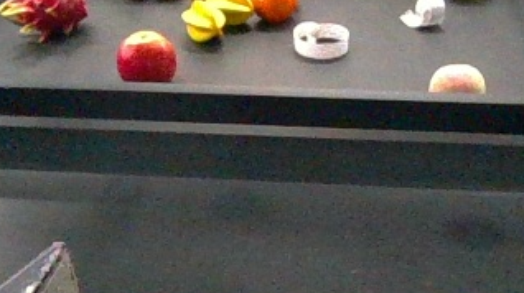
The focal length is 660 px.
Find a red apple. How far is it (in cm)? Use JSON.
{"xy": [145, 53], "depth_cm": 103.7}
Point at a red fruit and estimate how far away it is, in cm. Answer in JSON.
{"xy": [50, 9], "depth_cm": 121.4}
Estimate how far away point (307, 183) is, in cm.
83.2
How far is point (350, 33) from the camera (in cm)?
122.3
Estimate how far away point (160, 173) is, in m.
0.852
